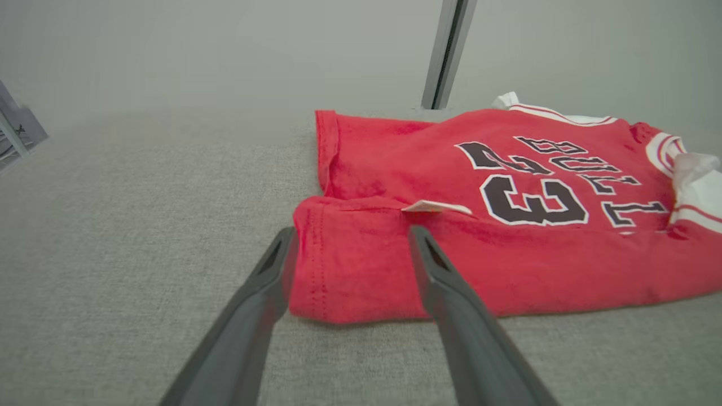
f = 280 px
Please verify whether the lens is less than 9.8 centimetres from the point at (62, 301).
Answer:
No.
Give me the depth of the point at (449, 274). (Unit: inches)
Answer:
3.2 inches.
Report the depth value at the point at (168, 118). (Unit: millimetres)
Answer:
Around 311 millimetres.
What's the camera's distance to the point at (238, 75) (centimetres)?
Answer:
I'd estimate 60.4 centimetres.
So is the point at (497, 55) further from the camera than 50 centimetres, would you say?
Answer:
Yes.
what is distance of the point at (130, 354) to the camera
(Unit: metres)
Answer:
About 0.123 metres from the camera.
